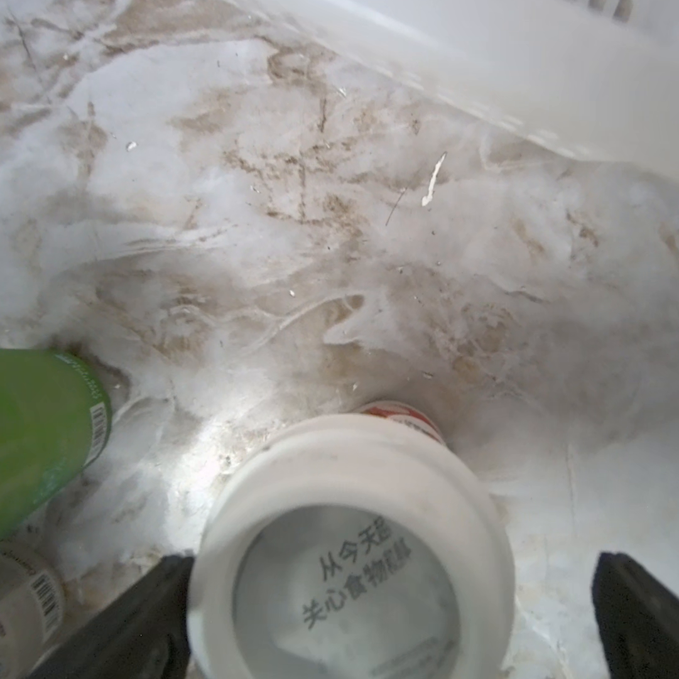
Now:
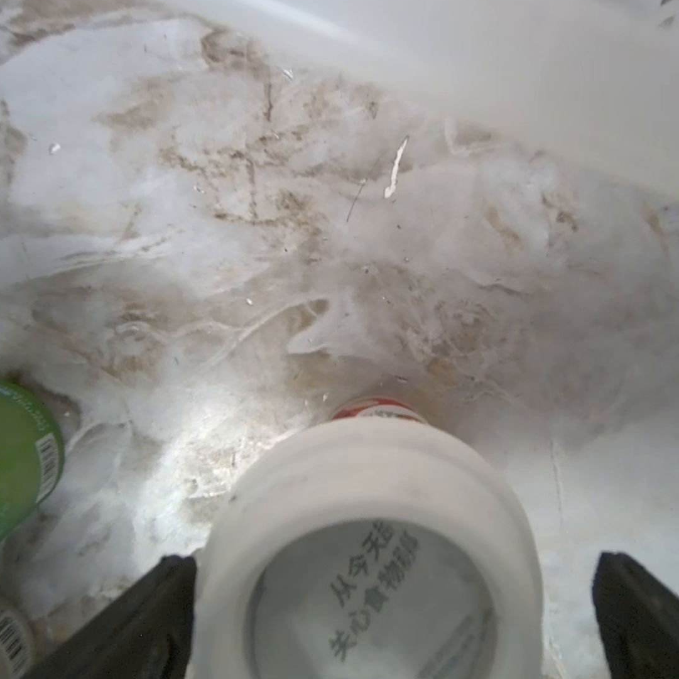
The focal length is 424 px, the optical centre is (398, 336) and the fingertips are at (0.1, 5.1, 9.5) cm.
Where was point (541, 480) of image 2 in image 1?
[555, 482]
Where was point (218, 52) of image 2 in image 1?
[281, 70]
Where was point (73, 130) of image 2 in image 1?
[148, 131]
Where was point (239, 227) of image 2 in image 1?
[288, 224]
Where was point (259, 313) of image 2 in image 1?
[299, 304]
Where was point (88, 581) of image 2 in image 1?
[120, 548]
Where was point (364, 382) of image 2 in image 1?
[392, 375]
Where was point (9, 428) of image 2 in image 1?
[70, 391]
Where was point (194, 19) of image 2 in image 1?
[263, 41]
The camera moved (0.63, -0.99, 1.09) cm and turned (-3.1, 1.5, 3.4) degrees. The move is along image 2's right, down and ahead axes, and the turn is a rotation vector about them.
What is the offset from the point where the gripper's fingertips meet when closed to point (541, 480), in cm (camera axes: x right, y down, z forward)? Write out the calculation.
In image 1: (555, 482)
Lens distortion: small
Without the rotation = (555, 482) rotated by (3.1, -1.5, -3.4) degrees = (548, 447)
Disparity in y = 447 - 480 = -33 px
Pixels from centre = 447 - 336 = 111 px
Depth = (focal length * move down - pixels from centre * move ahead) / disparity = (424 * (-0.99) - 111 * 1.09) / (-33) = (-419.76 - 120.99) / (-33) = -540.75 / (-33) = 16.4 cm
Right of the camera ≈ 5.5 cm
Down from the camera ≈ 5.2 cm
Offset = (right, down, depth) - fingertips = (5.5, 5.2, 16.4) - (0.1, 5.1, 9.5) = (5.4, 0.1, 6.9) cm
Is that point where the fingertips would close? no
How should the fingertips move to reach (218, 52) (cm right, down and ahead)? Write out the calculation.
In image 1: (281, 70)
Lens distortion: small, but non-square pixels can throw off triangulation
Estimated depth ≈ 13.5 cm
Right of the camera ≈ -5.8 cm
Down from the camera ≈ -8.5 cm
Offset = (right, down, depth) - fingertips = (-5.8, -8.5, 13.5) - (0.1, 5.1, 9.5) = (-5.9, -13.6, 4.0) cm
Is that point where the fingertips would close? no
